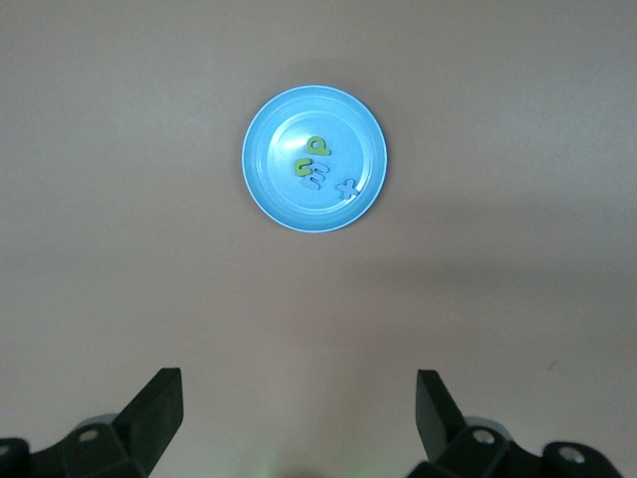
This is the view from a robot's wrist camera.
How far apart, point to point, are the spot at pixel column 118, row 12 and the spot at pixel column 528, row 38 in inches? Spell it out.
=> Twenty-two inches
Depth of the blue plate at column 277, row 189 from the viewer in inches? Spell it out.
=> Twenty-three inches
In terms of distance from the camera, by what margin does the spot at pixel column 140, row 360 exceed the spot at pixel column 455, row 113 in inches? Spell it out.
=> Four inches
